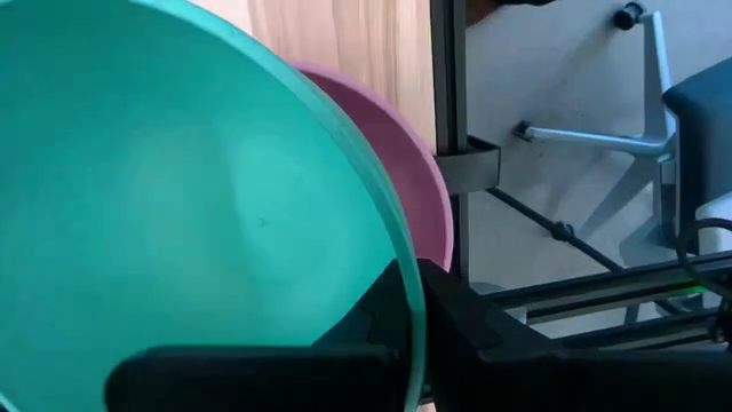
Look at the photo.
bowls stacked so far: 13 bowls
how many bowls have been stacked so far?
13 bowls
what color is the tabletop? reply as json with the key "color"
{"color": "light brown"}
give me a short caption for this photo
a robot gripper holds a teal bowl above a pink one at the edge of a wooden table.
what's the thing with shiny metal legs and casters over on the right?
it's an office chair.
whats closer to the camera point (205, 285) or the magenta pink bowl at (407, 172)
Point (205, 285), it seems.
